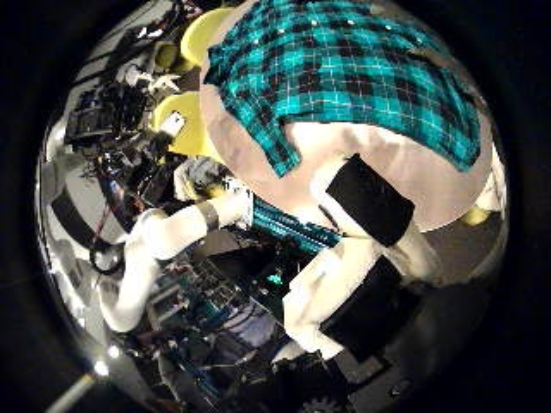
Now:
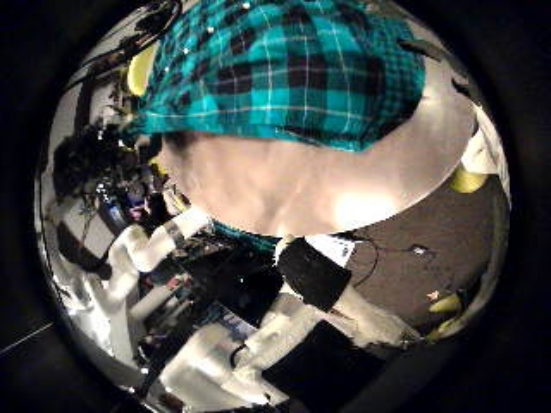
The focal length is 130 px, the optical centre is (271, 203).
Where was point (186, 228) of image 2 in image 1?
[225, 213]
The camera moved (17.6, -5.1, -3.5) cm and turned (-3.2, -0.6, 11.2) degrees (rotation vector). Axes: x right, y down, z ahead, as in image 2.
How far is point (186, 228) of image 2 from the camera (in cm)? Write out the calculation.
In image 1: (225, 213)
Lens distortion: too large to triangulate
Depth by eye ≈ 41.7 cm
